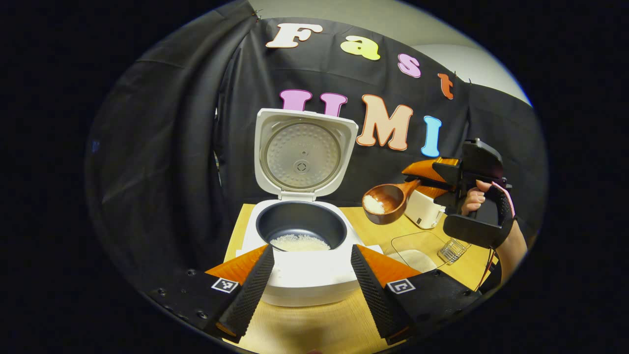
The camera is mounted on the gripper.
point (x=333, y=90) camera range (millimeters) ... 608
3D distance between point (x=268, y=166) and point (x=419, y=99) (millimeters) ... 911
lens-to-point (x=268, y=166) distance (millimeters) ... 359
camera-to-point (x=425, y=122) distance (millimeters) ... 691
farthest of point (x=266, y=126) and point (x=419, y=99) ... point (x=419, y=99)
